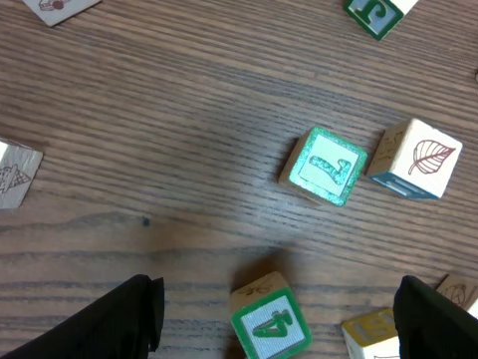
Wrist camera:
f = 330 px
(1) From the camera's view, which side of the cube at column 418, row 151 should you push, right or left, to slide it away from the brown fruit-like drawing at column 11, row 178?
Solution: Left
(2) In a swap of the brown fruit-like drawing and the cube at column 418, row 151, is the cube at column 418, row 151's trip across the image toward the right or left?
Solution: Left
